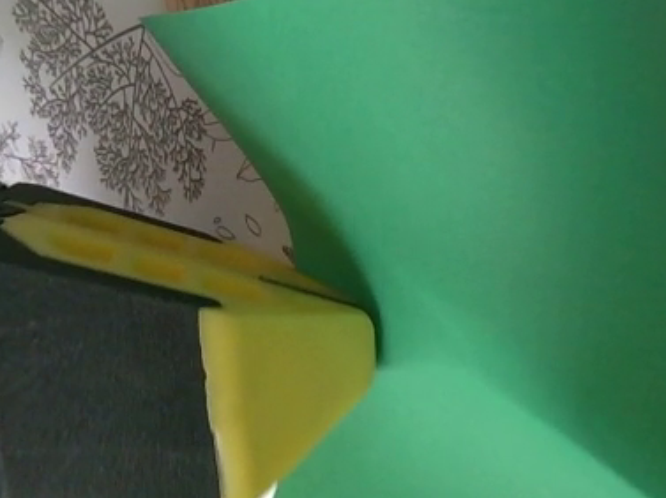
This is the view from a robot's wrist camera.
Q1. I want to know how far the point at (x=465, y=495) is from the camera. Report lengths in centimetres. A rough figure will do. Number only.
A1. 12

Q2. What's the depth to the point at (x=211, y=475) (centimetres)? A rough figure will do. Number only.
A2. 11

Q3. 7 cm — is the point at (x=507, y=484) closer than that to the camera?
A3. No

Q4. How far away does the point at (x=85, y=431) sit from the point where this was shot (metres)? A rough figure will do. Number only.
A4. 0.10

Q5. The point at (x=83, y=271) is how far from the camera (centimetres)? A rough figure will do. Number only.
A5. 10

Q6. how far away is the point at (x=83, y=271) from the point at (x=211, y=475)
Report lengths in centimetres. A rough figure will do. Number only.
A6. 4

